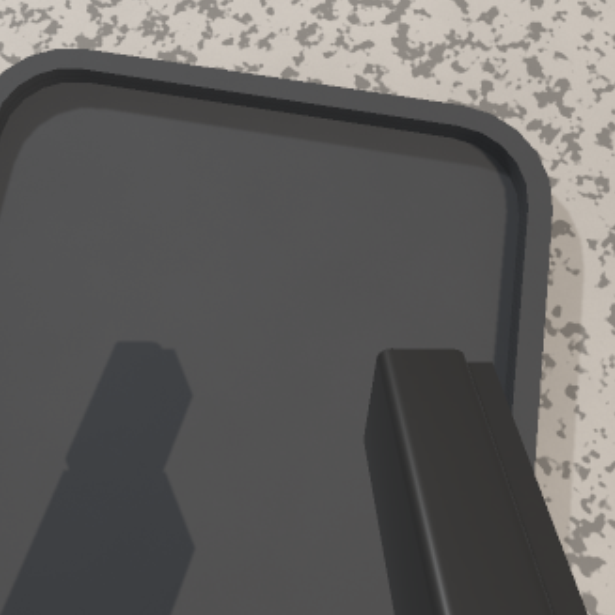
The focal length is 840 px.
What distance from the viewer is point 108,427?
0.646 ft

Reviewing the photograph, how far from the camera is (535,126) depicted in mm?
226

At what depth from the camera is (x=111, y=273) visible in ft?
0.67

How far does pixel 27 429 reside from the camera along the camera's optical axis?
0.641 feet

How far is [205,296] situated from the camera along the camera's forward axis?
20.6 centimetres

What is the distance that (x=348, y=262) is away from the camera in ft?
0.69

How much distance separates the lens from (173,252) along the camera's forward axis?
0.682 feet

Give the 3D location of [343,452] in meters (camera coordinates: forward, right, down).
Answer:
(0.200, 0.008, 0.034)

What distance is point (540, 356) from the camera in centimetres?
20.1
